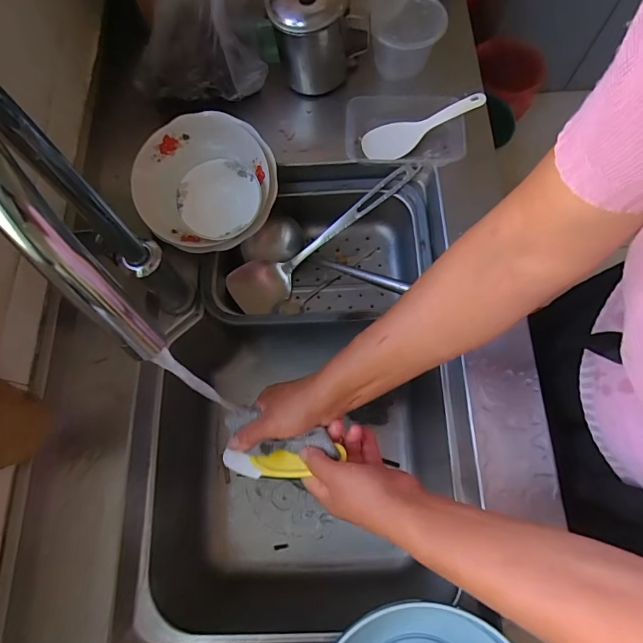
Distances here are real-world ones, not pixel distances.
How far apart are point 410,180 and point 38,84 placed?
2.559 ft

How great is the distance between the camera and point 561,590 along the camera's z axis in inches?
11.10

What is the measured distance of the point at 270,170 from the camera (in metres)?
0.589

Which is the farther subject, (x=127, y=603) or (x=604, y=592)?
(x=127, y=603)

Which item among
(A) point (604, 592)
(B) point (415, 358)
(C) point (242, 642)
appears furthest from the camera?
(C) point (242, 642)

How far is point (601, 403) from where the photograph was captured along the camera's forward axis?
0.421 metres

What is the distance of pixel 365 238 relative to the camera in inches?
28.17

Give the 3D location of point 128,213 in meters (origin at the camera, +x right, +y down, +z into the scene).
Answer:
(-0.363, -0.202, 0.790)

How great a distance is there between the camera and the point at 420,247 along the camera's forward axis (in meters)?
0.617

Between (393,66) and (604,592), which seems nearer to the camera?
(604,592)

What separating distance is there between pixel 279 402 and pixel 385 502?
14.2 centimetres

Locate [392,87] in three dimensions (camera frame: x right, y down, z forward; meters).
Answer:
(0.110, -0.361, 0.652)

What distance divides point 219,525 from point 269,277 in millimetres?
405

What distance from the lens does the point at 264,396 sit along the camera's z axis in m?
0.446

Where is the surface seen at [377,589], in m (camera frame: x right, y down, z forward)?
(0.078, 0.375, 0.590)

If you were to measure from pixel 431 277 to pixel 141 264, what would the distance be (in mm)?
313

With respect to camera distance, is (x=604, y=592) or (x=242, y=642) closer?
(x=604, y=592)

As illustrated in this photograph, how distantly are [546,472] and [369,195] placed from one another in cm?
44.2

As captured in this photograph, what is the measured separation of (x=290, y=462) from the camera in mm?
426

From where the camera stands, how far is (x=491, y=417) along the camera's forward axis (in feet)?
1.652

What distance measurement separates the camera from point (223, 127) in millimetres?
599

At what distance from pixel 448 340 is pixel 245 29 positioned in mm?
580

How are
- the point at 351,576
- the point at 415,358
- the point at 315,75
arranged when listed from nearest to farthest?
1. the point at 415,358
2. the point at 351,576
3. the point at 315,75
